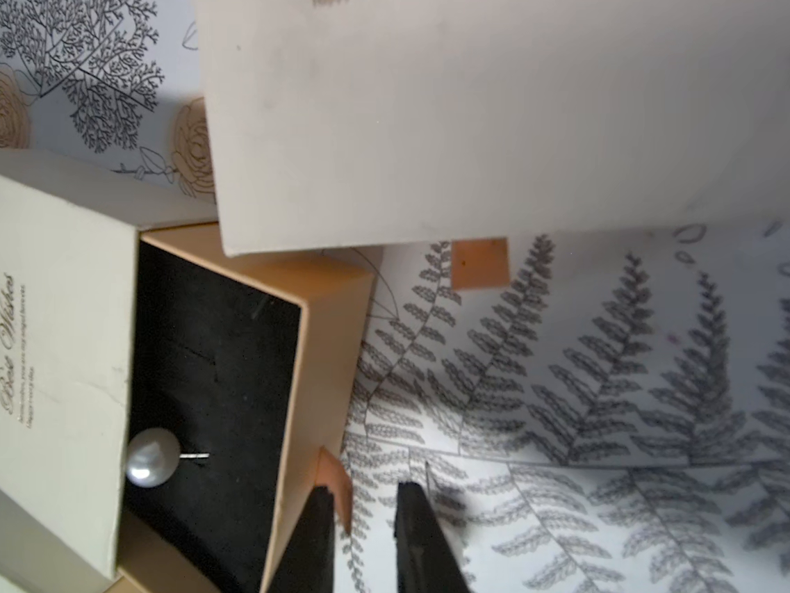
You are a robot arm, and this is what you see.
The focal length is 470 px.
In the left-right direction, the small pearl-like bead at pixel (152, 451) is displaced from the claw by 5.5 centimeters left.
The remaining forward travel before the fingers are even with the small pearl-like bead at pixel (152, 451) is 2.3 centimeters.
